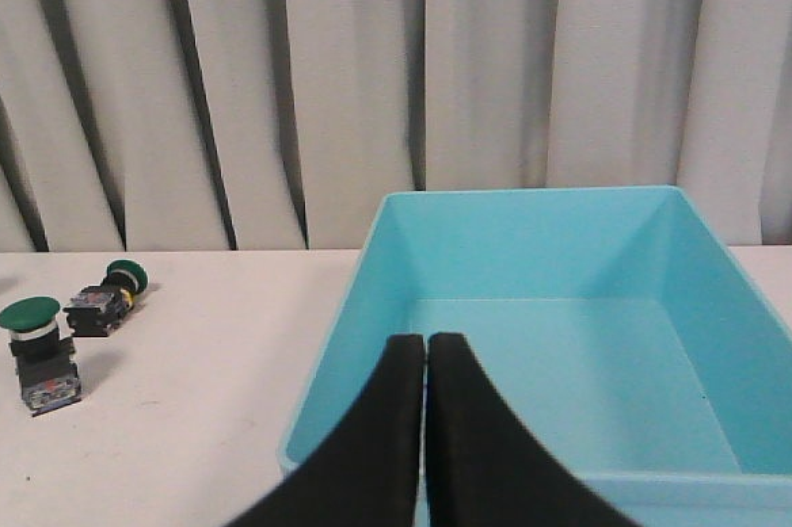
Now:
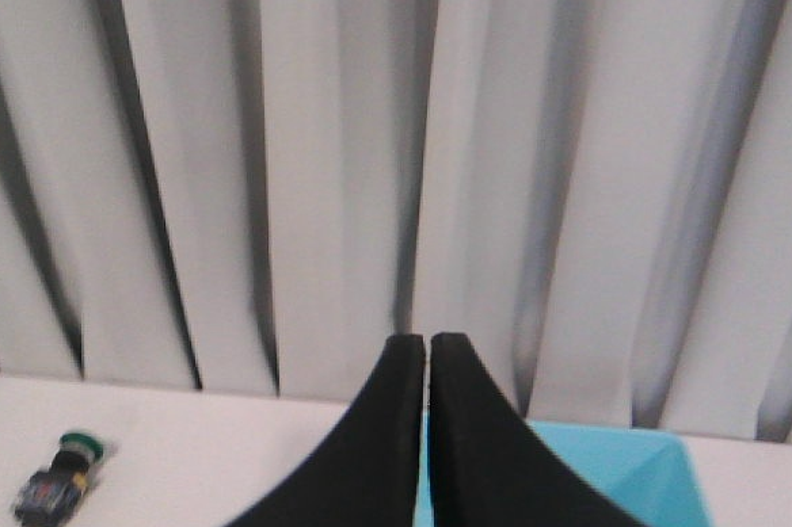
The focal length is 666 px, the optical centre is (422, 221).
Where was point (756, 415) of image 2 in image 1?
[758, 212]
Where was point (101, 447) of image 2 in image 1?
[144, 277]
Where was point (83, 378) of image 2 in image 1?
[125, 247]
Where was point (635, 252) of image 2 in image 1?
[623, 40]
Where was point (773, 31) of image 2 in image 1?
out of view
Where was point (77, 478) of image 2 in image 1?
[124, 293]
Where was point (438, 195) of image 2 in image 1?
[438, 0]
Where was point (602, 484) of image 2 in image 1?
[611, 251]
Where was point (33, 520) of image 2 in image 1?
[84, 318]
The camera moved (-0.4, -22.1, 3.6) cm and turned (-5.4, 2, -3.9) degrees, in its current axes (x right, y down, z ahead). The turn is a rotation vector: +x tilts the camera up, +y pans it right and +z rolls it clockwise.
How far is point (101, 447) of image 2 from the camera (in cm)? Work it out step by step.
Match in image 1: (144, 277)
Lens distortion: small
With the camera's turn undone = (144, 277) rotated by (5.4, -2, 3.9) degrees = (116, 194)
Shift in y = 194 - 447 = -253 px
Pixels from centre = 194 - 221 = -27 px
Depth = (focal length * move down - pixels from centre * move ahead) / shift = (666 * (-22.1) - (-27) * 3.6) / (-253) = (-14718.6 - (-97.2)) / (-253) = -14621.4 / (-253) = 57.8 cm
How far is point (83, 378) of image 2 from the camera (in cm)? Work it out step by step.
Match in image 1: (125, 247)
Lens distortion: small
With the camera's turn undone = (125, 247) rotated by (5.4, -2, 3.9) degrees = (97, 163)
Shift in y = 163 - 378 = -215 px
Pixels from centre = 163 - 221 = -58 px
Depth = (focal length * move down - pixels from centre * move ahead) / shift = (666 * (-22.1) - (-58) * 3.6) / (-215) = (-14718.6 - (-208.8)) / (-215) = -14509.8 / (-215) = 67.5 cm
